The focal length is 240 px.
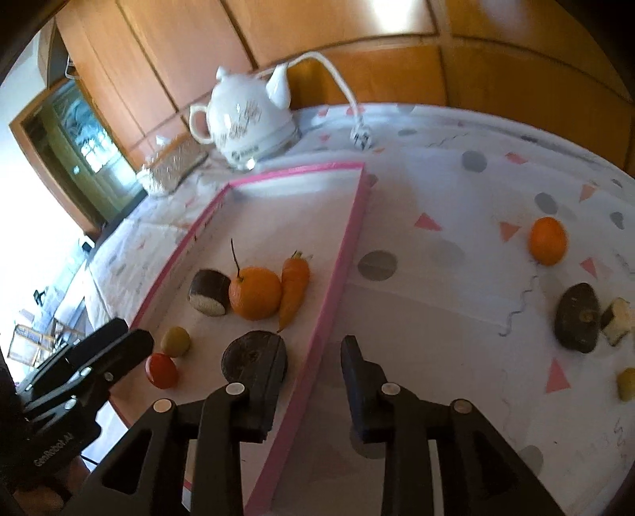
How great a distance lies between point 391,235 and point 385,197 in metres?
0.053

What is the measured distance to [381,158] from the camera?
256 millimetres

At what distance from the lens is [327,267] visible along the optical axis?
19.2 cm

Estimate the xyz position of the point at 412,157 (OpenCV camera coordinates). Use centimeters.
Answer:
(11.7, -13.9, 24.3)

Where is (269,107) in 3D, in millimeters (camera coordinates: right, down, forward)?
(-69, -272, 320)

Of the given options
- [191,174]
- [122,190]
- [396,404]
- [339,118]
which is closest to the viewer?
[396,404]

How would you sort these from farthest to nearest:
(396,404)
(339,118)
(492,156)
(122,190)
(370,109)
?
(122,190) → (339,118) → (370,109) → (492,156) → (396,404)

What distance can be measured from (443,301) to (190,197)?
0.449 m

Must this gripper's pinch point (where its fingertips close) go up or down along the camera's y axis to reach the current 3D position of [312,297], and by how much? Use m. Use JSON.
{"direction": "up", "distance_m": 0.021}

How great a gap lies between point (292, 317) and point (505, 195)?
0.791ft

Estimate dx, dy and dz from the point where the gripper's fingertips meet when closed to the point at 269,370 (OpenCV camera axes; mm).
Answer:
(-18, 0, -41)

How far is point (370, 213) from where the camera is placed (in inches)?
8.51

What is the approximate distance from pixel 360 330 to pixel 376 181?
0.168m

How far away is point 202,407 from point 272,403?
0.025 metres

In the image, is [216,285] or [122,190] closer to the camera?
[216,285]

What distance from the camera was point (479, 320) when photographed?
13.1cm

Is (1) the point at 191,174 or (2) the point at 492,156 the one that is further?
(1) the point at 191,174

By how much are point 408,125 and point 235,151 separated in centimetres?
29.3

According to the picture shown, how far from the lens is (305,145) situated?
0.367 meters

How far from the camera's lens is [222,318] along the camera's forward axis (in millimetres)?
194

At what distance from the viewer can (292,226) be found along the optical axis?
0.237 metres

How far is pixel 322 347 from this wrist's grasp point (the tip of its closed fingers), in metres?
0.019

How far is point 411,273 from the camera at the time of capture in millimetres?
168

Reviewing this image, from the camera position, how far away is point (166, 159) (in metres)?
0.459

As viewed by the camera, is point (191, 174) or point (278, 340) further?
point (191, 174)

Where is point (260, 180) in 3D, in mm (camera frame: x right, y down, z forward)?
(-64, -120, 282)

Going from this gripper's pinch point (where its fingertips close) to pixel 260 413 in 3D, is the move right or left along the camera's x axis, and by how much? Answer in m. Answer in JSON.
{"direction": "left", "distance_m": 0.018}
